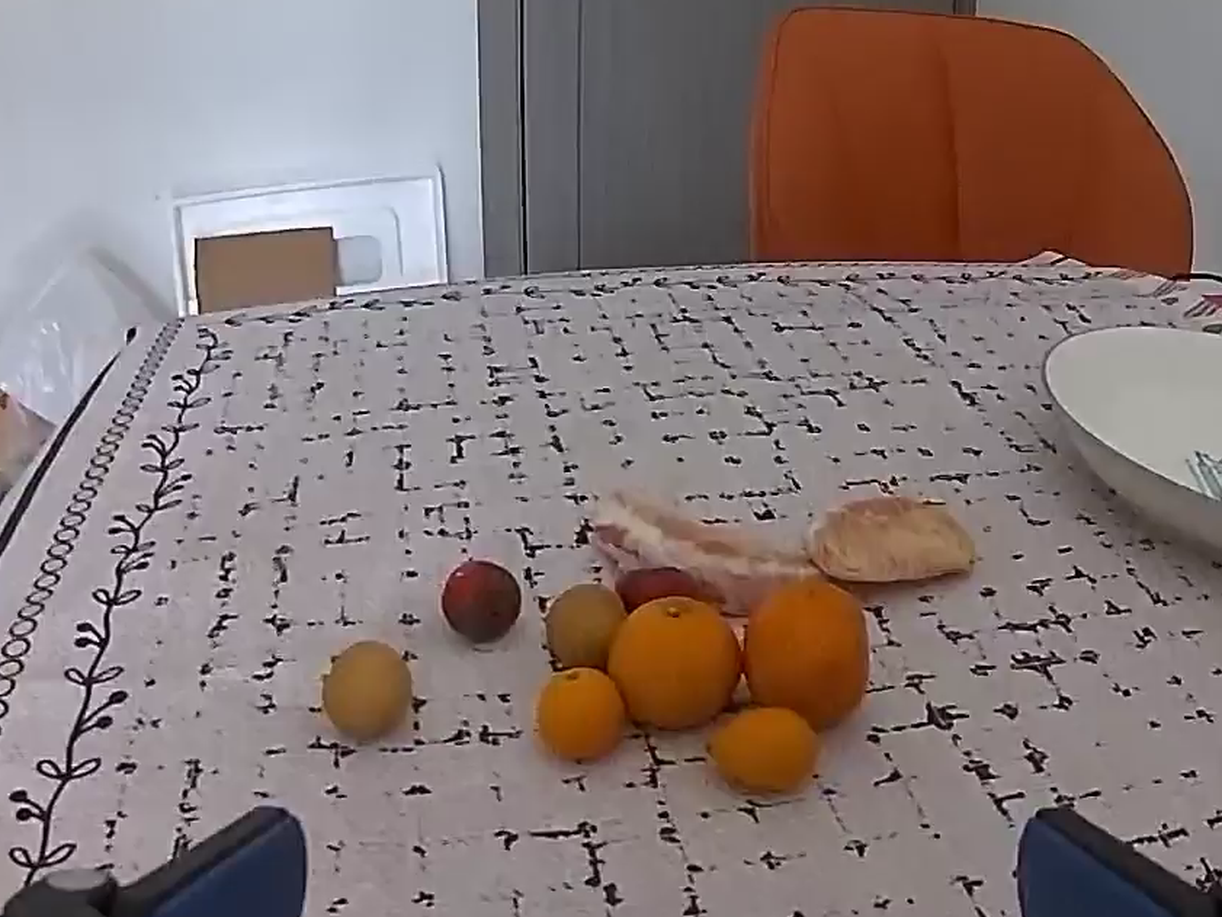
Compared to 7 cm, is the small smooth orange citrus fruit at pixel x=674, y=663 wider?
No
